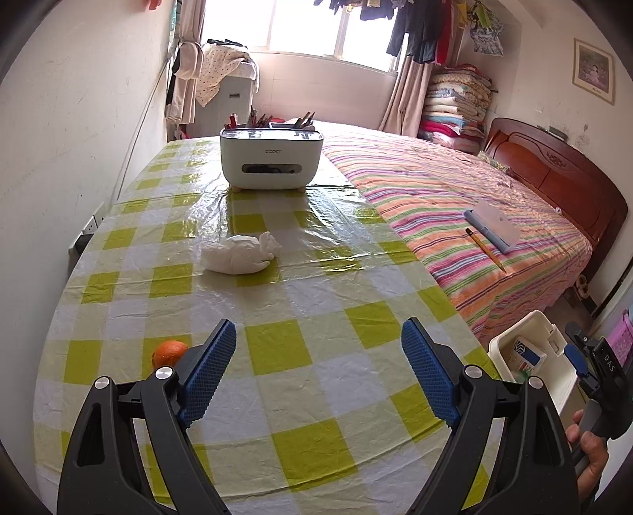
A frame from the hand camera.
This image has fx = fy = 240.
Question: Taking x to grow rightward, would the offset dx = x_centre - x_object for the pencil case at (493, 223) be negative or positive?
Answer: negative

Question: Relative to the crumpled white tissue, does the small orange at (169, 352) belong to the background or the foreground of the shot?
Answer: the foreground

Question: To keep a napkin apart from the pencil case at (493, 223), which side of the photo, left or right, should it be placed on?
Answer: left

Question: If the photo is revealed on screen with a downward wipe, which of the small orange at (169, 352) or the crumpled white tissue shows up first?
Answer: the crumpled white tissue

